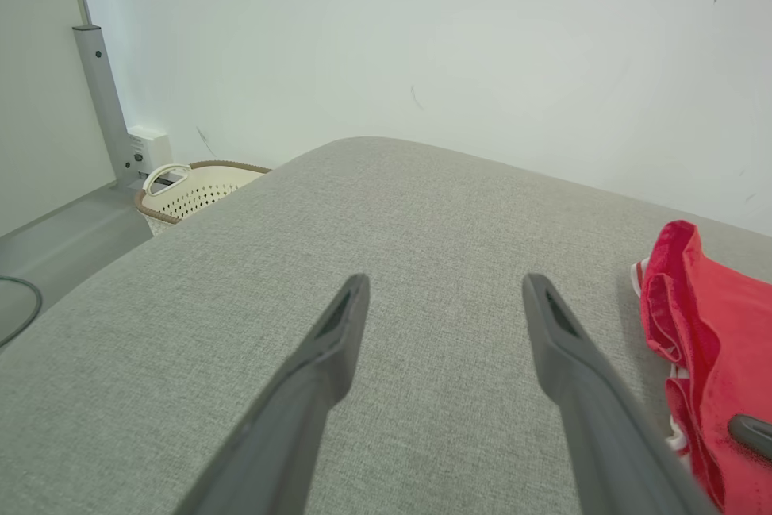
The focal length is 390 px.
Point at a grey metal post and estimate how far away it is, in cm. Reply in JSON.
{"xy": [86, 33], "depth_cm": 65.5}
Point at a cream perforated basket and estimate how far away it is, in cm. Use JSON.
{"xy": [213, 178], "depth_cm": 77.8}
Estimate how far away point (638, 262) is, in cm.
31.1
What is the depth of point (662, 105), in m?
0.551
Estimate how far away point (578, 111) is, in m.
0.585
